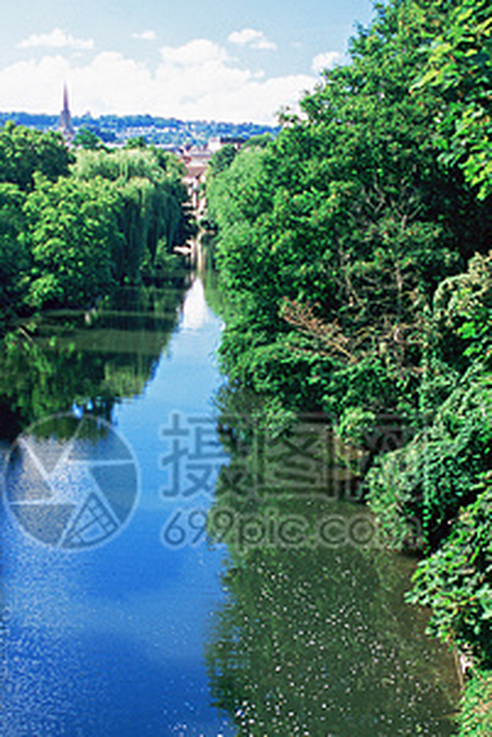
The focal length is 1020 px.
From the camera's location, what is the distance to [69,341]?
54.0 meters

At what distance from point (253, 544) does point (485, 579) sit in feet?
52.8

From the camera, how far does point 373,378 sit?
26.3 metres

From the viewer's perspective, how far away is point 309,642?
2004cm

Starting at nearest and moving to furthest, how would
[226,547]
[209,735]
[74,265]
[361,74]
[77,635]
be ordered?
[209,735], [77,635], [226,547], [361,74], [74,265]

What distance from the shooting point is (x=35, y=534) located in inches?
1000

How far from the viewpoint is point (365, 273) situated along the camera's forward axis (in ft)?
90.3

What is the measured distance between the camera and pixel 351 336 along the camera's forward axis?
28002mm

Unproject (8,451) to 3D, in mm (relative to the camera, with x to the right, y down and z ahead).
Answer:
(-7931, 2790, 33628)

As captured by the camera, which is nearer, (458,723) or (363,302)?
(458,723)

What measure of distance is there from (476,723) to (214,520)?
1243 centimetres

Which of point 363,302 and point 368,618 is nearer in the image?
point 368,618

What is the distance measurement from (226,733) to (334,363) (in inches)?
508

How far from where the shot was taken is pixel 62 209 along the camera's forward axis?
5799 centimetres

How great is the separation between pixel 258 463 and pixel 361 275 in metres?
8.23

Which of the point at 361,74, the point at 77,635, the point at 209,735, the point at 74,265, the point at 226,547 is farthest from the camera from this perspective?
the point at 74,265

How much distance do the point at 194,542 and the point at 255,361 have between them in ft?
22.3

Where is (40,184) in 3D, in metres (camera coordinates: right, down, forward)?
(-12.02, -10.58, 60.50)

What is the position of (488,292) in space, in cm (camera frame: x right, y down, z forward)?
(501, -153, 2155)

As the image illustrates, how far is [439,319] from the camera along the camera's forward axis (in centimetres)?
2368

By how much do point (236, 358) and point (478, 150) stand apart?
2707 centimetres

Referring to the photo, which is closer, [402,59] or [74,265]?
[402,59]

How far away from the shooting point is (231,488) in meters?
30.3
